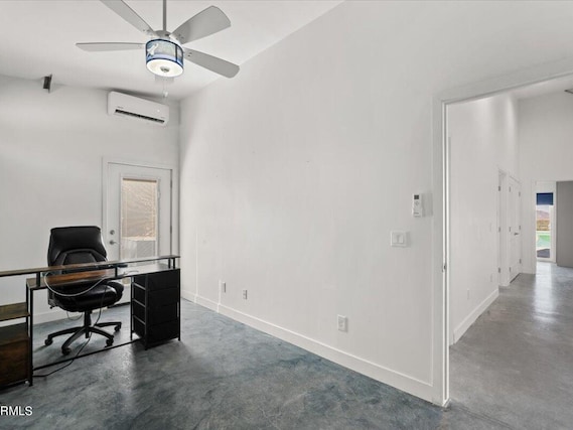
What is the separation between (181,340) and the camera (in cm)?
311

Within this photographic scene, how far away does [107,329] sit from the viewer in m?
3.41

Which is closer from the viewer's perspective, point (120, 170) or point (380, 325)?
point (380, 325)

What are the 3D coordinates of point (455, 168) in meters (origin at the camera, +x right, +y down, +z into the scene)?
(1.71, -0.47, 3.16)

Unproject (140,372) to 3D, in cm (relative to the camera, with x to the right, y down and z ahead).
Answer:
(-118, 127, 248)

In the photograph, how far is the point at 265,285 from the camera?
3389 mm

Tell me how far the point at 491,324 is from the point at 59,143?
5628 mm

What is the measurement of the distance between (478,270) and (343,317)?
2.34 meters

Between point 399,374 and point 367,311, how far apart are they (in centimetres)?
48

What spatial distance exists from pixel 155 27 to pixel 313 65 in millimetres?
1485

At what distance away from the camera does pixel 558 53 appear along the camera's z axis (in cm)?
168

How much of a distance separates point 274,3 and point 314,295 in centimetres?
256

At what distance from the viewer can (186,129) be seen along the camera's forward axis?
15.4ft

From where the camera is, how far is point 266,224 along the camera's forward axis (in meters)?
3.38

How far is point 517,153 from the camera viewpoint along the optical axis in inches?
264

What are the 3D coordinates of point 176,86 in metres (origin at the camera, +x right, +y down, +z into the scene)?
(-1.52, -1.78, 4.26)

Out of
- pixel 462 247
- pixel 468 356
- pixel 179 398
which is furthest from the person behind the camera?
pixel 462 247

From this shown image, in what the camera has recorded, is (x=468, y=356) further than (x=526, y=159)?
No

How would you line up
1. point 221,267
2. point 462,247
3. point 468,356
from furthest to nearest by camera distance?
point 221,267, point 462,247, point 468,356

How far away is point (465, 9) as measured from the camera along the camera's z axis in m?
2.00

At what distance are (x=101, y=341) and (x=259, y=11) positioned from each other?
11.4 feet

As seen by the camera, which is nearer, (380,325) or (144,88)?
(380,325)

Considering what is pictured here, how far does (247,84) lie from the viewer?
3622 mm
